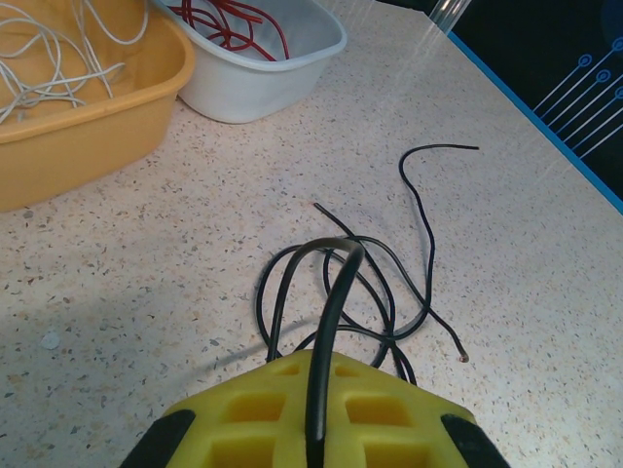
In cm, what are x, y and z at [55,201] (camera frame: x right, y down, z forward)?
(-14.0, -1.8, 20.6)

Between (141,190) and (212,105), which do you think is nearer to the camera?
(141,190)

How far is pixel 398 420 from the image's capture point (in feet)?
0.224

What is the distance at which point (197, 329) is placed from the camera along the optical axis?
0.645 feet

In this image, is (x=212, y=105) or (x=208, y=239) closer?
(x=208, y=239)

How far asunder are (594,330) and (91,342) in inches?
15.36

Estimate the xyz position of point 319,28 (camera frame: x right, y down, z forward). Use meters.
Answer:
(0.008, -0.188, 0.347)

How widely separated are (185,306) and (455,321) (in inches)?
7.36

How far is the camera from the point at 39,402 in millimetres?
154

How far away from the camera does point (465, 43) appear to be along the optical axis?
71.4 centimetres

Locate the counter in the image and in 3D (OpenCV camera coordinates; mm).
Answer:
[146,292], at (-86, 31, 197)

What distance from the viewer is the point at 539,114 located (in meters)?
0.633

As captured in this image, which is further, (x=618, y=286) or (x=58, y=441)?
(x=618, y=286)

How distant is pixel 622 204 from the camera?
55.9 centimetres

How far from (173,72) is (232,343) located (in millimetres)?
165

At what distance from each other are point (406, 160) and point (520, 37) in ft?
1.489

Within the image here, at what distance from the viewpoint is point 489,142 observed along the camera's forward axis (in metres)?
0.474

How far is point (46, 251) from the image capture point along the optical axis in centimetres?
18.9
